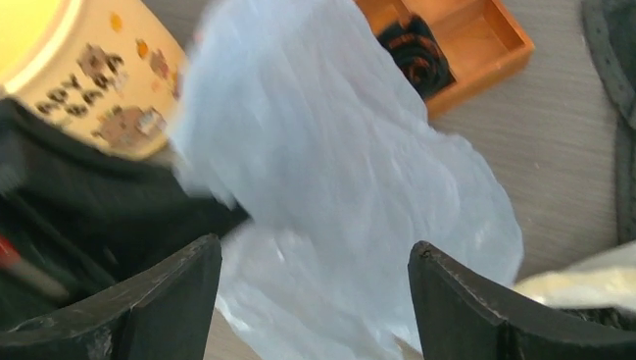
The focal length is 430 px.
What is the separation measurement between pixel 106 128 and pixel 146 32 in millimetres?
121

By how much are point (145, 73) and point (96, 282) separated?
0.398 meters

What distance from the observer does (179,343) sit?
107 mm

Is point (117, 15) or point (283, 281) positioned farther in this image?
point (117, 15)

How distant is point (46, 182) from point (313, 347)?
0.644 feet

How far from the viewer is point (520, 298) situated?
0.295 ft

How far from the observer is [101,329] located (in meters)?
0.072

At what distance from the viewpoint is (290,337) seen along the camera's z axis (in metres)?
0.271

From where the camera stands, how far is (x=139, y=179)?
0.591 feet

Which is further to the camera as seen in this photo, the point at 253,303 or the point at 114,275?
the point at 253,303

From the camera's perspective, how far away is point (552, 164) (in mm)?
474

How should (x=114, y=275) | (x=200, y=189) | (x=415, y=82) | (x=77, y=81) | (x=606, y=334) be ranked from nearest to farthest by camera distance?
1. (x=606, y=334)
2. (x=114, y=275)
3. (x=200, y=189)
4. (x=77, y=81)
5. (x=415, y=82)

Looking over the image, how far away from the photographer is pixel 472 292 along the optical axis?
9.3cm

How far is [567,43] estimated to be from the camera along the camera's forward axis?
504 millimetres

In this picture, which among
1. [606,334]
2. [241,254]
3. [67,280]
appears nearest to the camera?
[606,334]

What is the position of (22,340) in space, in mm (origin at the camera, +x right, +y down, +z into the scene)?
(-42, 23, 60)

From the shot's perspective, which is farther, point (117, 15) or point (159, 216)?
point (117, 15)

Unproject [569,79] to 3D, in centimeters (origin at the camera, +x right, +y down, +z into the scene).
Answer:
(29.3, -11.6, 49.3)

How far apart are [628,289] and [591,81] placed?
272 millimetres

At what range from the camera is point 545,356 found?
0.059 meters

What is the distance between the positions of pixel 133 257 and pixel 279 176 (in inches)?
2.99

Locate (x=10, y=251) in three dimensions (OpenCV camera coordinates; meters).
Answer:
(-0.097, 0.023, 0.132)

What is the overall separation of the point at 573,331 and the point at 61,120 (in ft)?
1.673
